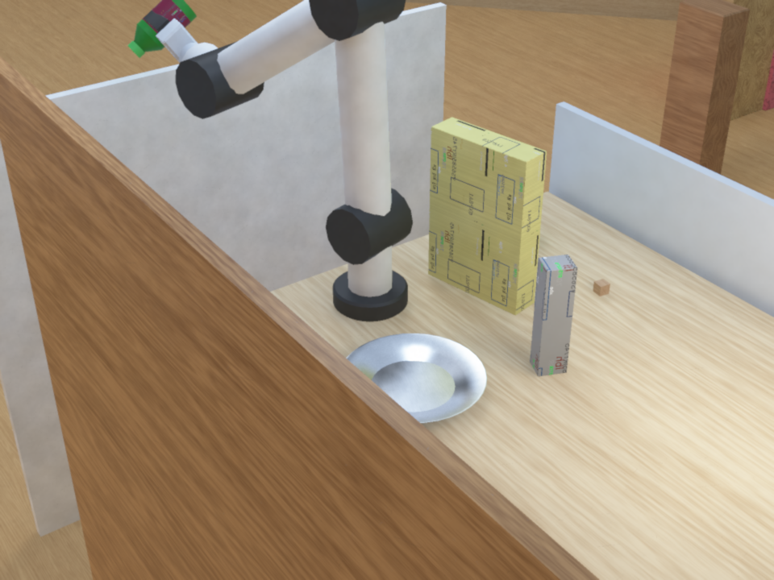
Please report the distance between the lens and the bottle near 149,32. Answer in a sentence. Its depth is about 1.93 m.
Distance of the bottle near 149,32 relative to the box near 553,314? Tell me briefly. ~0.87 m
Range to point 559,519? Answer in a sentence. I'd say 1.45 m.
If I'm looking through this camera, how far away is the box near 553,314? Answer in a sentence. That's 1.65 m.
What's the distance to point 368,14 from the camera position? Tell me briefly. Depth: 1.57 m.
